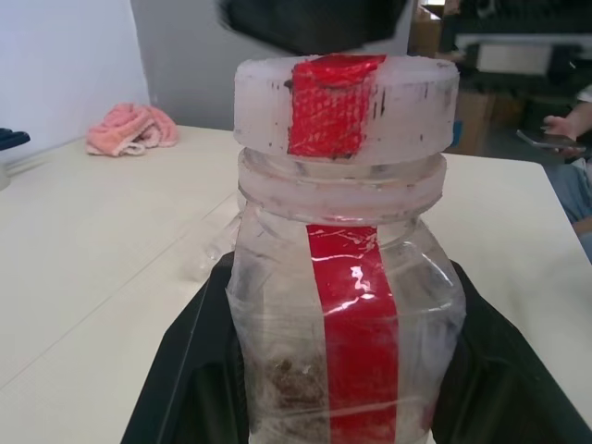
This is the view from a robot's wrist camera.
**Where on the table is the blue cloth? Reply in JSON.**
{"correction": "the cloth is pink, not blue", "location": "far side of the table, on the left"}

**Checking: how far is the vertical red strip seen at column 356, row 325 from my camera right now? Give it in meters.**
0.057 m

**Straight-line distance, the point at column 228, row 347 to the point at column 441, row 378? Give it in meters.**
0.039 m

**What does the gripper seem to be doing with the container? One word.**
Grasping

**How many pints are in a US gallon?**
Eight pints

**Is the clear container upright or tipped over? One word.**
Upright

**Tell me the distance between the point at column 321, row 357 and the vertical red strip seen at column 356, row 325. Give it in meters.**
0.008 m

